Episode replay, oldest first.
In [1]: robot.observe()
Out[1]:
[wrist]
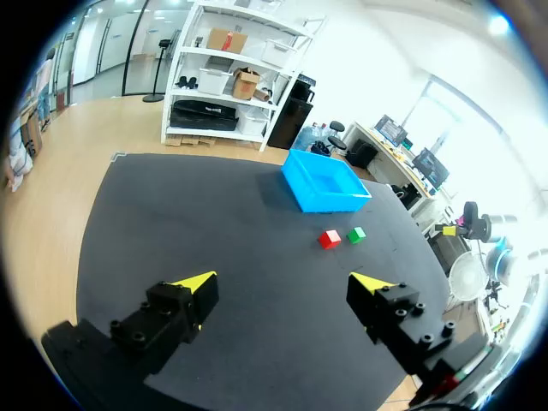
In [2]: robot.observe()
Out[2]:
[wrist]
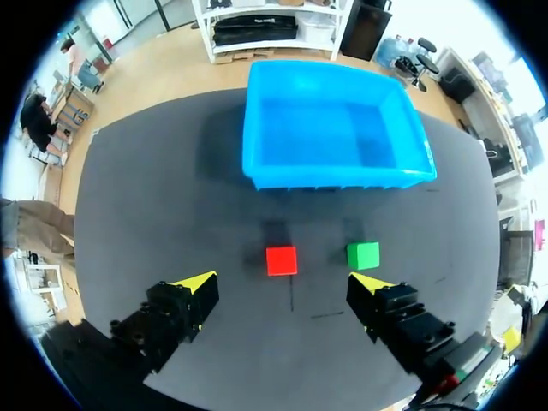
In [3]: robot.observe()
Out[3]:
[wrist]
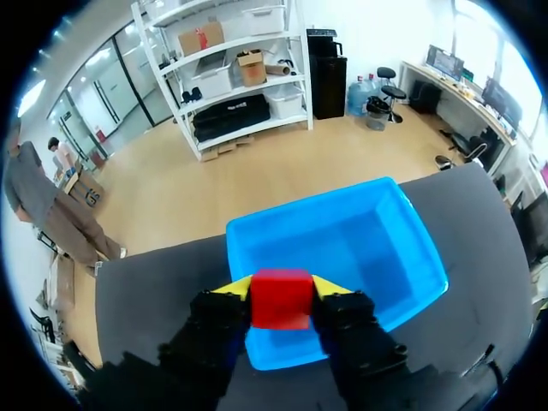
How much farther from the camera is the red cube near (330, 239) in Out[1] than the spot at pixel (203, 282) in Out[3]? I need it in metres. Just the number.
0.12
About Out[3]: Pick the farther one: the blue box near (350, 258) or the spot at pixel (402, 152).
spot at pixel (402, 152)
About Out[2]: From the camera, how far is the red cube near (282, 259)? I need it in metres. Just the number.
0.18
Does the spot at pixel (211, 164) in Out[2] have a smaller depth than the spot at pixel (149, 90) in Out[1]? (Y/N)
Y
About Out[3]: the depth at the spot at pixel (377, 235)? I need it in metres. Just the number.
0.24
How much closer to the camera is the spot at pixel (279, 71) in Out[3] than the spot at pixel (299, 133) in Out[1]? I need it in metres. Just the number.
1.09
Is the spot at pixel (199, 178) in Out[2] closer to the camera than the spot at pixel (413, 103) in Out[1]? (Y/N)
Y
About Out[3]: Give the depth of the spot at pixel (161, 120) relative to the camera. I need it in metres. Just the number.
2.37
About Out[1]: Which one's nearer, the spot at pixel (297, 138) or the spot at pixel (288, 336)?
spot at pixel (288, 336)
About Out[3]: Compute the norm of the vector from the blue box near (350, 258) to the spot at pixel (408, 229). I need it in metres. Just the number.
0.09
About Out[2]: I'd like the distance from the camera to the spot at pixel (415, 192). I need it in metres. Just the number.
0.23
